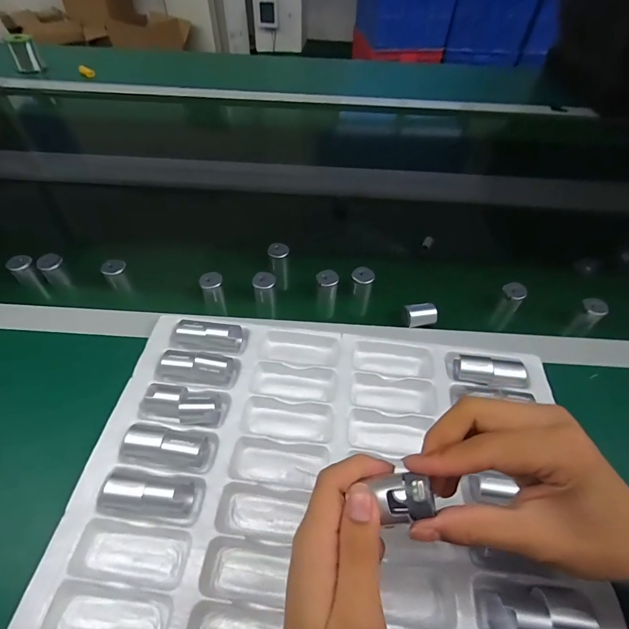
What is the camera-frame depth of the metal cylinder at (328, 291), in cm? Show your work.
Opposite edges: (327, 269), (329, 319)
True size parallel to the image plane ≈ 7.0 cm
Size in the image = √((329 − 327)² + (319 − 269)²) = 50 px
Focal length ≈ 380 px
Depth = focal length × true size ÷ size in the image = 380 × 7.0 ÷ 50 = 53.2 cm
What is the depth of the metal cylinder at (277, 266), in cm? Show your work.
Opposite edges: (279, 242), (278, 289)
True size parallel to the image plane ≈ 6.9 cm
Size in the image = √((279 − 278)² + (289 − 242)²) = 47 px
Depth = focal length × true size ÷ size in the image = 380 × 6.9 ÷ 47 = 55.8 cm
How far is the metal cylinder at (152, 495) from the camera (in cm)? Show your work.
Opposite edges: (100, 493), (194, 501)
True size parallel to the image plane ≈ 8.3 cm
Size in the image = √((194 − 100)² + (501 − 493)²) = 94 px
Depth = focal length × true size ÷ size in the image = 380 × 8.3 ÷ 94 = 33.6 cm
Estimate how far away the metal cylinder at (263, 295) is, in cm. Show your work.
Opposite edges: (264, 271), (265, 318)
True size parallel to the image plane ≈ 6.4 cm
Size in the image = √((265 − 264)² + (318 − 271)²) = 47 px
Depth = focal length × true size ÷ size in the image = 380 × 6.4 ÷ 47 = 51.7 cm
